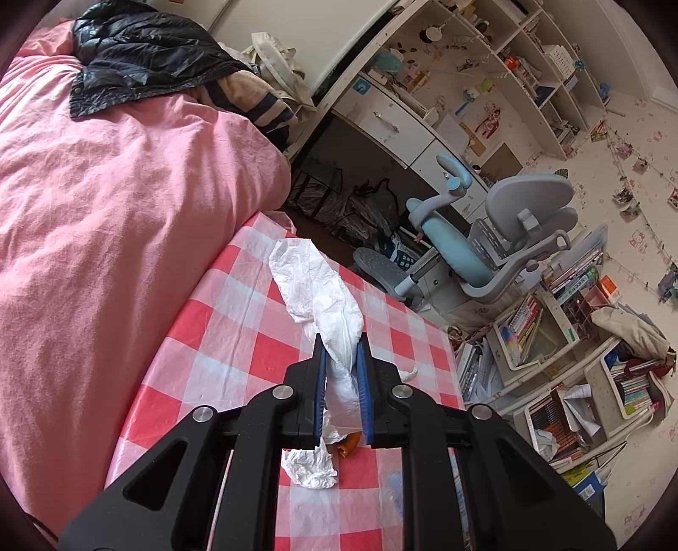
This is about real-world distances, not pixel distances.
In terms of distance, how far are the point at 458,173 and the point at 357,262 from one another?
556mm

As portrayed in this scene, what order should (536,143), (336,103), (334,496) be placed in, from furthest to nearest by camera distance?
1. (536,143)
2. (336,103)
3. (334,496)

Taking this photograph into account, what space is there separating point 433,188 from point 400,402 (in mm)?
1198

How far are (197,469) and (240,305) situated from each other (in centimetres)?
26.3

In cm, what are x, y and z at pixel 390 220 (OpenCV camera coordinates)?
(33.7, -35.2, 160.8)

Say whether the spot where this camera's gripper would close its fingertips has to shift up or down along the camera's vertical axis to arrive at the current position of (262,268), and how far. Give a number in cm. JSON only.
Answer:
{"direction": "up", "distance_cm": 4.5}

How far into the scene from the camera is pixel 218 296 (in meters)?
0.276

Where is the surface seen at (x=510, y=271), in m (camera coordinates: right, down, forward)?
(0.533, -0.015, 0.678)

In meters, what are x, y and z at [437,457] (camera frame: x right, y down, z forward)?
(0.023, 0.041, 0.046)

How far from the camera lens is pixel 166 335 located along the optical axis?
0.689ft

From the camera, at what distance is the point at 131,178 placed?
0.692 ft

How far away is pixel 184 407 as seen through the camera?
17.6 cm

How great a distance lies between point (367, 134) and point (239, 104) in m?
0.641

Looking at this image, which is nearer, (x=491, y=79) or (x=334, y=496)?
(x=334, y=496)

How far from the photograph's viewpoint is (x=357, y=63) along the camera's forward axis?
0.716 meters

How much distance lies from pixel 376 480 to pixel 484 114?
183.9 cm

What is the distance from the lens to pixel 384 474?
0.245m

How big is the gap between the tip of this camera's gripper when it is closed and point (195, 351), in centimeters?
16.7

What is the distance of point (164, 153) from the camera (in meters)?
0.285

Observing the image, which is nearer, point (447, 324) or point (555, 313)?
point (555, 313)

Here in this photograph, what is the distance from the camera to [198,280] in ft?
0.898

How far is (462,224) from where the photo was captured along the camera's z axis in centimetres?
123.3

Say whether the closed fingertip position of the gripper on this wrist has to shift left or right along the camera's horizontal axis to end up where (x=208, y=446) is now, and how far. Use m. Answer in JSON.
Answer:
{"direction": "left", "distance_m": 0.032}

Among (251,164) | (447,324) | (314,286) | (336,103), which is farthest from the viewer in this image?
(447,324)

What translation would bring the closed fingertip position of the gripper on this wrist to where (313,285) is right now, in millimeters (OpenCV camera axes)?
(-12, -30, 4)

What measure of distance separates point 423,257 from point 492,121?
1046 millimetres

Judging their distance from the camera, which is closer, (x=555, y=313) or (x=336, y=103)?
(x=555, y=313)
